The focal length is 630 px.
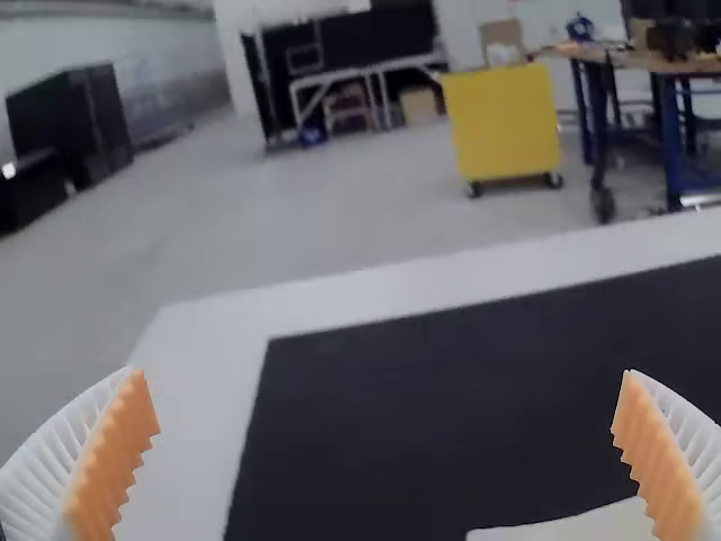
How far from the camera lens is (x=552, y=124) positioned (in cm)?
390.5

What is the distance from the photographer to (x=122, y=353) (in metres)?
2.855

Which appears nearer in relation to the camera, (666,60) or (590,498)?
(590,498)

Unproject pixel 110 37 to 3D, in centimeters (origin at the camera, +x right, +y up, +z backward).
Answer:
(-356.6, 313.4, -664.6)

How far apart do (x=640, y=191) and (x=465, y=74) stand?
4.524ft

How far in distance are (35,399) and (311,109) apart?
5324 mm

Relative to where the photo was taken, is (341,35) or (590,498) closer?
(590,498)

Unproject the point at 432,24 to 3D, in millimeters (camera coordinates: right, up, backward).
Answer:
(492, 2911, -6490)

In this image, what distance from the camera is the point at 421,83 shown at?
271.50 inches

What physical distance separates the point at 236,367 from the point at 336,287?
281mm

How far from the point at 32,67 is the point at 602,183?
6.168 m

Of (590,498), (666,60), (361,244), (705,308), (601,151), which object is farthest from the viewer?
(601,151)

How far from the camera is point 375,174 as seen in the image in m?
5.361

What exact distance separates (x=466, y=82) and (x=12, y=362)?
10.984 feet

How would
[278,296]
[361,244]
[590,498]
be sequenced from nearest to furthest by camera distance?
[590,498]
[278,296]
[361,244]

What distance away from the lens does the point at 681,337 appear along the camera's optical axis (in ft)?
2.335

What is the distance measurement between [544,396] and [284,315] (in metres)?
0.490

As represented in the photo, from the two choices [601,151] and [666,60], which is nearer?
[666,60]

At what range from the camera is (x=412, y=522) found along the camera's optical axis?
51.9cm

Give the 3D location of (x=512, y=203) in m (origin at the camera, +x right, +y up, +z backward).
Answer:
(0.814, 0.516, -4.020)

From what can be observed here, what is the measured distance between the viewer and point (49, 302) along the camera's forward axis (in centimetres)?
375.8

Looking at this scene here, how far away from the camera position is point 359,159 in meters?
6.033

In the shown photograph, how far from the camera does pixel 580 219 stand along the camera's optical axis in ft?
11.633
